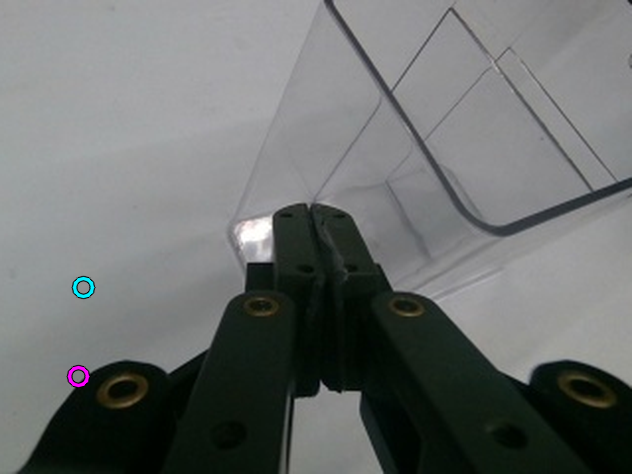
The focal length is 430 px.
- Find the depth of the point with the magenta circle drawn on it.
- About 12.7 centimeters from the camera.
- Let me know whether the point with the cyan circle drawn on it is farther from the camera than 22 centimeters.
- No
